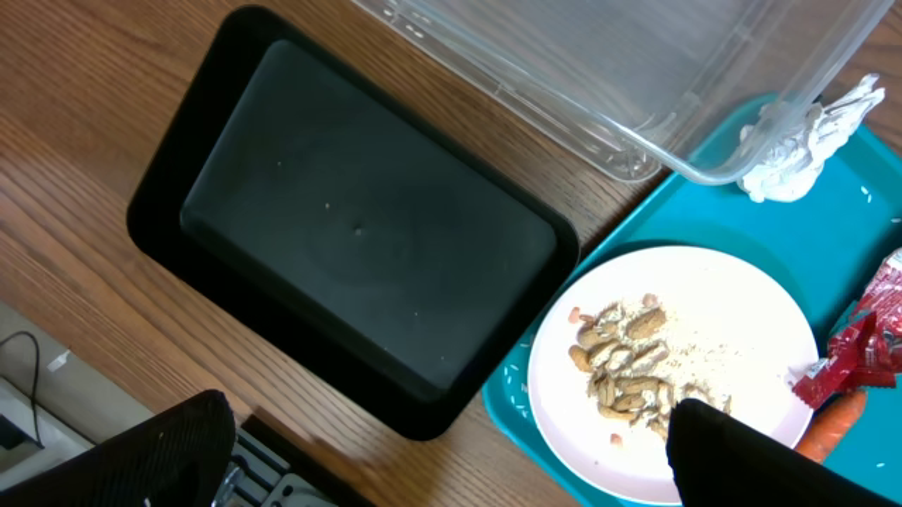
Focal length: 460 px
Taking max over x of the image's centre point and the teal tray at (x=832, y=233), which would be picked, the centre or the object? the object
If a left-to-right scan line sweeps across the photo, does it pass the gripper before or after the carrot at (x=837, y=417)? before
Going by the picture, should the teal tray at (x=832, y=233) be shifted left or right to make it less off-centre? left
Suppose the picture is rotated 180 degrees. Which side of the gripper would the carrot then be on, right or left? left
